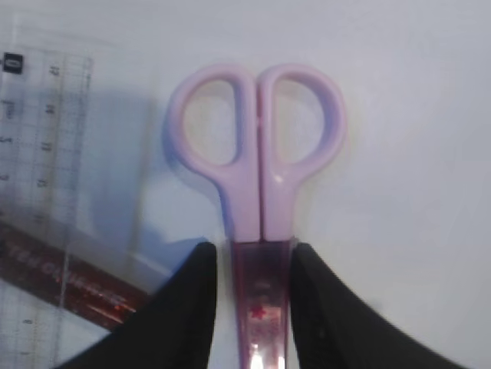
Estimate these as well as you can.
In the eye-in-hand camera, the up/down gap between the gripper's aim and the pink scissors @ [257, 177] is 0.03 m up.
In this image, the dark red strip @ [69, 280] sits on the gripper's left.
